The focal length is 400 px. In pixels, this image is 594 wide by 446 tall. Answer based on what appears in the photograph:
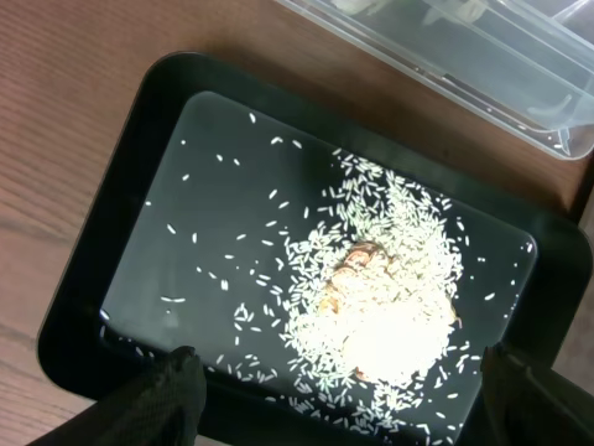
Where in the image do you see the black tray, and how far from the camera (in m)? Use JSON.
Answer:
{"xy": [126, 248], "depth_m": 0.253}

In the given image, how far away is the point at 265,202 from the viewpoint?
0.825ft

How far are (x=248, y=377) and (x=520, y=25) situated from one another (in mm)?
240

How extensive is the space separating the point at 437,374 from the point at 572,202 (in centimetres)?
14.9

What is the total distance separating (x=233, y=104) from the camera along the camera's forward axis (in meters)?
0.247

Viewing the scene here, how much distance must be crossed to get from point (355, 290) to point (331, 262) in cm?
2.4

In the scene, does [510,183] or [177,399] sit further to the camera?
[510,183]

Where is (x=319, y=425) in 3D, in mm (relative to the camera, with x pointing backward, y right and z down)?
(-260, 15, 132)

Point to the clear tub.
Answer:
(499,62)

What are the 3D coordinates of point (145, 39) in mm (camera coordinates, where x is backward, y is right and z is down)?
(-249, -89, -110)

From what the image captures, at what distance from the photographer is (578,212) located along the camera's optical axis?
10.05 inches

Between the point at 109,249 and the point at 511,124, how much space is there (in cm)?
25.9

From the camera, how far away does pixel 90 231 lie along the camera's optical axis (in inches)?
8.68

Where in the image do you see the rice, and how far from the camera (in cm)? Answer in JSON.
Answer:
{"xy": [373, 297], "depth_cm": 25.1}

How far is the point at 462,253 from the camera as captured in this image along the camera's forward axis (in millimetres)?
254

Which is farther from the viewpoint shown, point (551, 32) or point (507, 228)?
point (507, 228)

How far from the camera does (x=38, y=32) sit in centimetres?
24.8

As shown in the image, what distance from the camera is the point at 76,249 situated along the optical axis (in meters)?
0.215

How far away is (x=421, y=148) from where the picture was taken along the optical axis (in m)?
0.254

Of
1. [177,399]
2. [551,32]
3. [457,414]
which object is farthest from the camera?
[457,414]
